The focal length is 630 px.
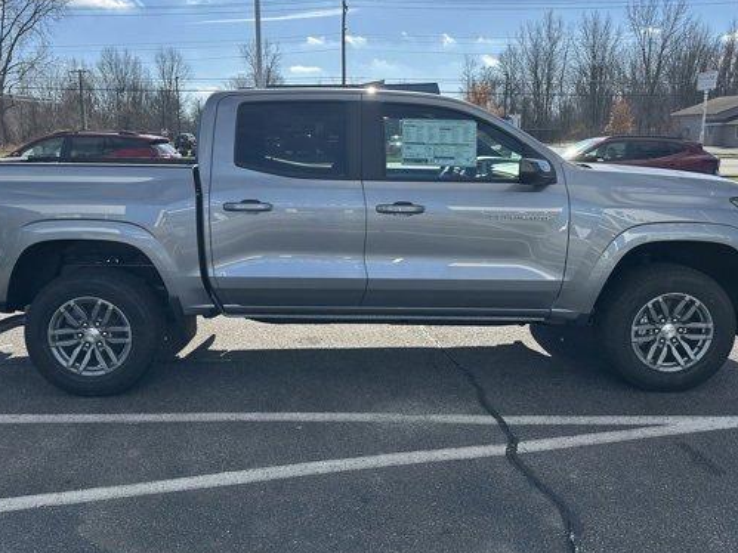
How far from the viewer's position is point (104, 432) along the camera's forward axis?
3724 millimetres

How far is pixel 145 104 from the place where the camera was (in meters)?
65.8

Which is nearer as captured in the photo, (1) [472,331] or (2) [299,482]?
(2) [299,482]

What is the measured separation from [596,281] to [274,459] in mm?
2335

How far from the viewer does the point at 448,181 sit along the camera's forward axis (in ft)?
13.3

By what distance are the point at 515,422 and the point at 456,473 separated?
2.59 feet

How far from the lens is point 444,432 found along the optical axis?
3.79m

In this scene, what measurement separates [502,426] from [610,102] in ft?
260

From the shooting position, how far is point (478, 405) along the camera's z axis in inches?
165

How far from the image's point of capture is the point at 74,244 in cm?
415

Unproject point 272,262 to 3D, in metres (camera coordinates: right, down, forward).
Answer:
(-0.63, -0.09, 4.06)

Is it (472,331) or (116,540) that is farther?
(472,331)

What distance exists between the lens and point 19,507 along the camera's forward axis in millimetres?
2917

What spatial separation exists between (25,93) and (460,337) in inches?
2642

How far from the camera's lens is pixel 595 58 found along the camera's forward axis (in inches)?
2946

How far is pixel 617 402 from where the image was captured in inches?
169

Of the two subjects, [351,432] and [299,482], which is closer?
[299,482]

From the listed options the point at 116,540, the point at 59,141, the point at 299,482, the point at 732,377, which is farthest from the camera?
the point at 59,141

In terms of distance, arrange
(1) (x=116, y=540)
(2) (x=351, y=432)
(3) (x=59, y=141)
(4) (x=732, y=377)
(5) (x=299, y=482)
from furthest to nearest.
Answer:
(3) (x=59, y=141) > (4) (x=732, y=377) > (2) (x=351, y=432) > (5) (x=299, y=482) > (1) (x=116, y=540)

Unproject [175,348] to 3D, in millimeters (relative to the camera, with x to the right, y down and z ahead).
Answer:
(-1552, 573, 4980)

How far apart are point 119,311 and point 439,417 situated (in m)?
2.19

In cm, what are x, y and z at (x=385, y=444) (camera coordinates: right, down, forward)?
(9, 96, 364)

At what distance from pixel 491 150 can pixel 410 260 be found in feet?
2.97
